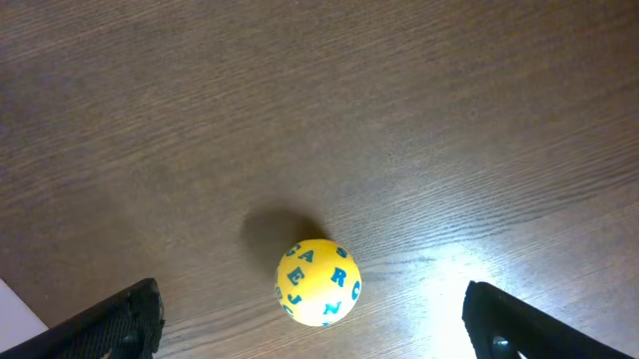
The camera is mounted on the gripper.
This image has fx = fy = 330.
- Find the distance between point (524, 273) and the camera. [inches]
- 12.3 inches
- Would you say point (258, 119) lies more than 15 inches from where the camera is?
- no
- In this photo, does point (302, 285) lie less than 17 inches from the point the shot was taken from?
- yes
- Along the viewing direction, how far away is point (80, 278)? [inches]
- 10.6 inches
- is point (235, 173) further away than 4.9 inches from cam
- yes
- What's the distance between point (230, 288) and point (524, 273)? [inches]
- 11.0 inches
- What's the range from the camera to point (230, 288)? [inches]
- 11.2 inches
